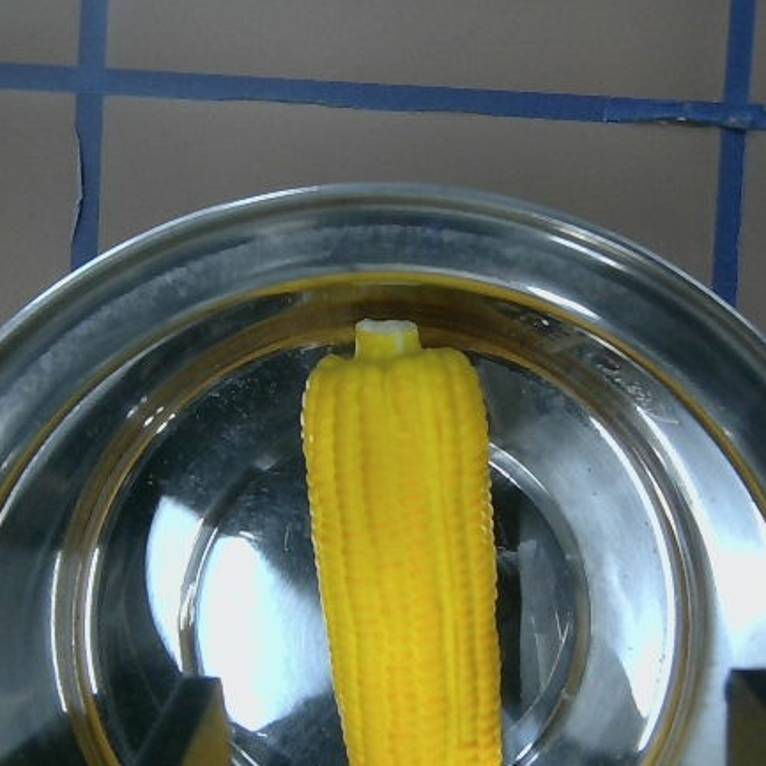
<question>How far must the arm move sideways so the gripper is aligned with the corn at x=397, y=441?</question>
<answer>left 1.6 cm</answer>
<question>How far is the corn in front of your fingers, counting only the direction they point?</question>
<answer>5.6 cm</answer>
<question>For the gripper to line up with the corn, what vertical move in the gripper's own frame is needed?</question>
<answer>up 4.0 cm</answer>
